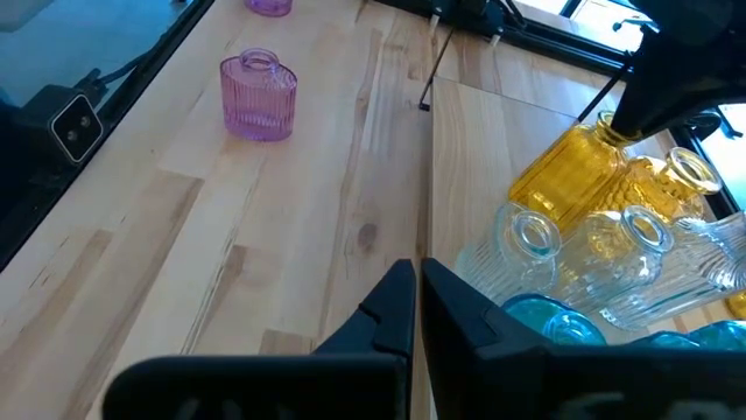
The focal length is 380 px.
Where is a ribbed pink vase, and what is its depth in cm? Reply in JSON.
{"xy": [258, 81], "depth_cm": 33.7}
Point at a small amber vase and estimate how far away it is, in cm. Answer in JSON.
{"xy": [565, 179], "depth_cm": 30.8}
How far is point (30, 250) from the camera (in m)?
0.273
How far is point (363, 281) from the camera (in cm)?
32.7
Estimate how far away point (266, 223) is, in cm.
33.5
